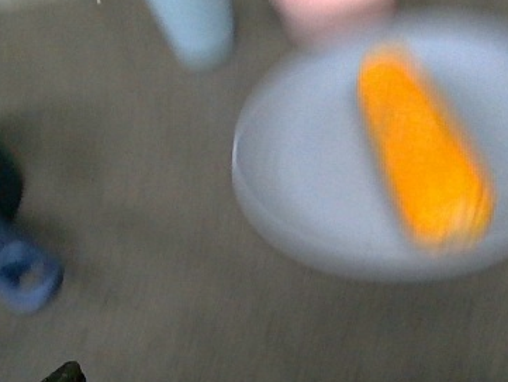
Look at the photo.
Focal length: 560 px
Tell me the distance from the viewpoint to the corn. About 31.4 cm
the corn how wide About 5.1 cm
